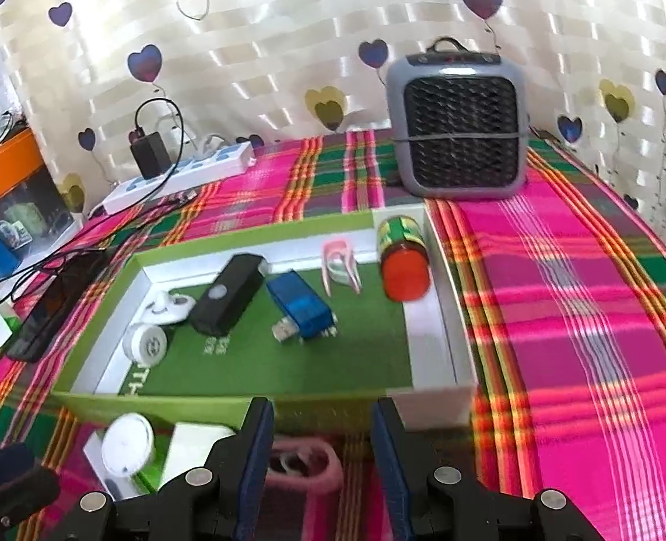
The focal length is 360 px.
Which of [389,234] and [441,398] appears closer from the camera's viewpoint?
[441,398]

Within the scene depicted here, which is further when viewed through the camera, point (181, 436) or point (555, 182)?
point (555, 182)

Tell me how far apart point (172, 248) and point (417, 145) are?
215 millimetres

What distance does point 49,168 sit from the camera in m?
0.448

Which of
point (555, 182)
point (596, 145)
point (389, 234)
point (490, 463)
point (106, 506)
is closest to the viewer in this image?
point (106, 506)

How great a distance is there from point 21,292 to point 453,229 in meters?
0.554

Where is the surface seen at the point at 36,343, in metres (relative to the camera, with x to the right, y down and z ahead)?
(-0.288, 0.060, 0.255)

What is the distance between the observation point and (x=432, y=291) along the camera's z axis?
219 mm

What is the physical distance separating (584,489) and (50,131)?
737 mm

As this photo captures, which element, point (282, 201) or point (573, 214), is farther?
point (282, 201)

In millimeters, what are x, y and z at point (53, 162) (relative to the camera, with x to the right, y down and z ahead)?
(-459, -200, 447)

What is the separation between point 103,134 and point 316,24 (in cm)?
41.9

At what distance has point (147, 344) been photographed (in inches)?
8.02

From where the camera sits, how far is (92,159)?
1.749 feet

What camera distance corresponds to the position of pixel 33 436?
0.178 metres

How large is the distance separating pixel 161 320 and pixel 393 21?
0.474 meters

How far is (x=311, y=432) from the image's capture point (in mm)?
153

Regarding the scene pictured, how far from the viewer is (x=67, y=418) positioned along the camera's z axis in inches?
7.37

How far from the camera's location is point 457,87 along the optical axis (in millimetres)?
242

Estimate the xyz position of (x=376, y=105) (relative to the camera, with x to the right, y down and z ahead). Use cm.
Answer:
(6.6, -25.1, 50.1)

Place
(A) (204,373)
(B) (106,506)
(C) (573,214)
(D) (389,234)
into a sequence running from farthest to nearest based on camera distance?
(C) (573,214), (D) (389,234), (A) (204,373), (B) (106,506)

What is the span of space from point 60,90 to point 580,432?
76.3 centimetres

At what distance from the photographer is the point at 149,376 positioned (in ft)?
0.672
